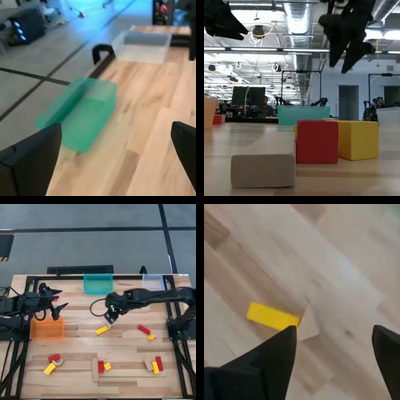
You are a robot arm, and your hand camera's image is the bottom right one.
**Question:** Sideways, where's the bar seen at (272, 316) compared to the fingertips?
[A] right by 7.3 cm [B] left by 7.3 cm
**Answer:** [B]

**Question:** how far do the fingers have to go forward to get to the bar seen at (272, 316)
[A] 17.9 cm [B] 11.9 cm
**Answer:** [B]

